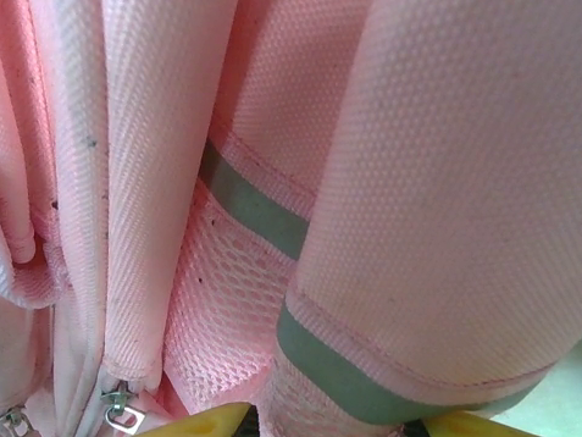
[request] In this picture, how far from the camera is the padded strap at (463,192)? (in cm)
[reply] 6 cm
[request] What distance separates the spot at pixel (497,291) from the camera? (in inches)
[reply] 3 in
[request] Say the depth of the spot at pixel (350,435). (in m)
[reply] 0.08 m
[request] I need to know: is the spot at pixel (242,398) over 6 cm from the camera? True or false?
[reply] true
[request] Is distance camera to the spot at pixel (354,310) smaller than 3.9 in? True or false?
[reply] true
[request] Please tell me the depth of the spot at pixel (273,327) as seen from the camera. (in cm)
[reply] 11 cm
